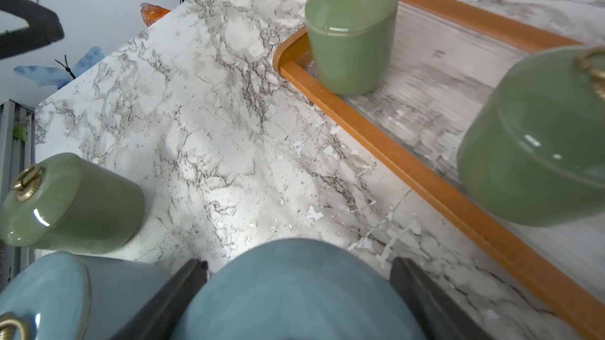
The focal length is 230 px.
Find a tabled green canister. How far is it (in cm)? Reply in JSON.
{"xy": [353, 2], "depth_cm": 17.1}
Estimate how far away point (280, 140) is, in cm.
25.4
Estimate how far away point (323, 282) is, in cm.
6.4
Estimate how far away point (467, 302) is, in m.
0.155
